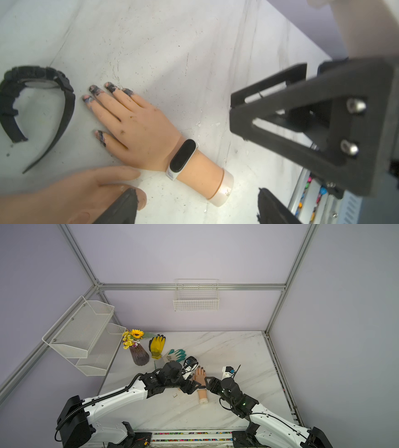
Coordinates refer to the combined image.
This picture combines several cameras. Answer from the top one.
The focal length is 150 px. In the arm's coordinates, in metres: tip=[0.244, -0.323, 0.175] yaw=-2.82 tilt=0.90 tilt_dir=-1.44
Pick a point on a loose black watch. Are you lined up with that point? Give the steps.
Loose black watch: at (31, 72)
Going straight down, the gripper lands at: (174, 187)
Gap right in the image ≈ -0.194 m
Gap up in the image ≈ 0.127 m
Image right, in the arm's axes = (cos(yaw), sin(yaw)) = (cos(-2.82), sin(-2.82)) = (-0.949, -0.316)
Image up, in the arm's axes = (-sin(yaw), cos(yaw)) = (0.316, -0.949)
Move = gap right × image right + gap up × image up = -0.194 × (-0.949, -0.316) + 0.127 × (0.316, -0.949) = (0.224, -0.059) m
Target = tip + move = (0.244, -0.323) + (0.224, -0.059) = (0.468, -0.382) m
Length of the move = √(0.224² + (-0.059)²) = 0.232 m
Lined up (within 0.02 m)? 0.232 ≥ 0.02, so no
